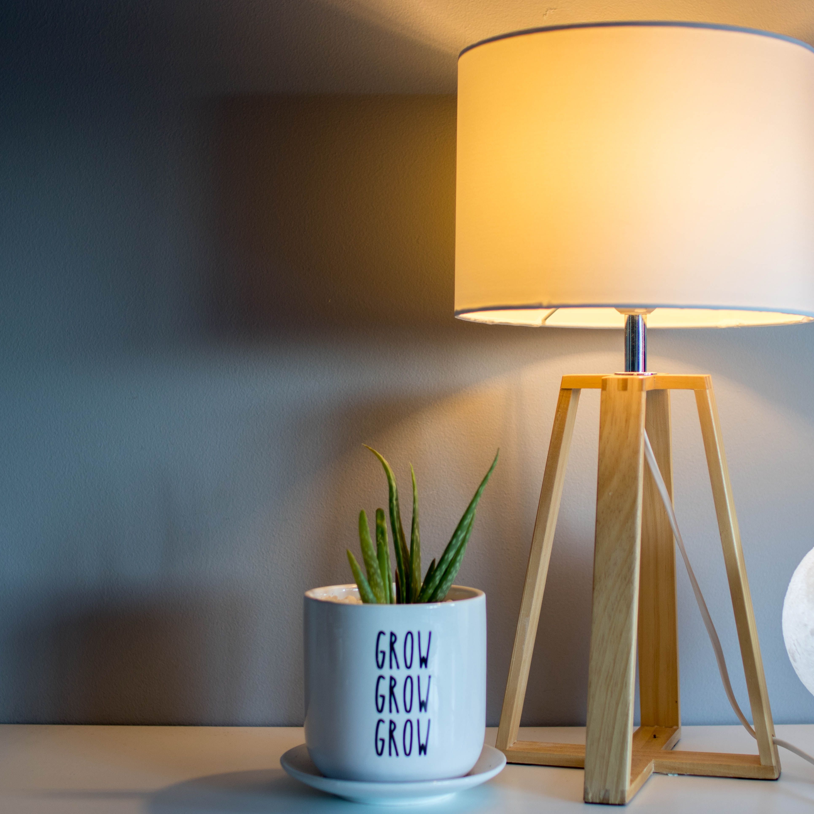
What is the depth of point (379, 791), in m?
0.76
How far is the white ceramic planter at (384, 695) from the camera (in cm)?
75.1
